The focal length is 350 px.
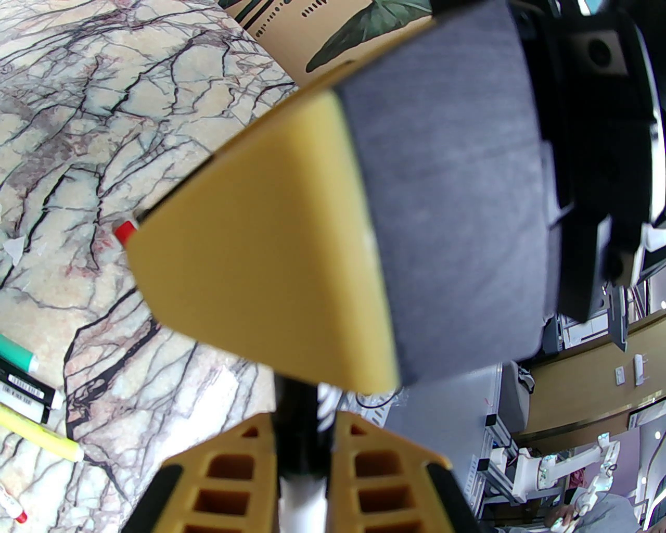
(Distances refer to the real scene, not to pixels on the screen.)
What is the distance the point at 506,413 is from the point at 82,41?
3.131 m

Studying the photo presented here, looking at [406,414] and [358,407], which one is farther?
[406,414]

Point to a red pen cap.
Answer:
[123, 229]

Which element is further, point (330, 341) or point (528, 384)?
point (528, 384)

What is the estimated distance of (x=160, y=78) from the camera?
34.8 centimetres

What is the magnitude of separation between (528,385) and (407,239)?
3259 millimetres

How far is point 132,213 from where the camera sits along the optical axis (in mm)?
281

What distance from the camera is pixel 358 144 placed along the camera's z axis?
0.030 m

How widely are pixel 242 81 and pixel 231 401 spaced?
41.2cm

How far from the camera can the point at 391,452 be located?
0.221 feet

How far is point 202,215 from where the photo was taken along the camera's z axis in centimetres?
3.8

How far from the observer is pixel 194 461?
0.063 metres

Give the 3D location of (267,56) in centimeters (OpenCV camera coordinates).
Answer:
(-6.2, -33.8, 51.8)

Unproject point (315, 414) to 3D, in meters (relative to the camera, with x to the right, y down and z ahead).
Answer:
(0.003, 0.036, 0.072)

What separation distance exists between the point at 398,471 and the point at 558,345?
11.461 ft

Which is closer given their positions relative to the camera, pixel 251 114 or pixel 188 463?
pixel 188 463

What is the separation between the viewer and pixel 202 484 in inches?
2.16

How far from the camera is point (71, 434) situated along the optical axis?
0.590 feet
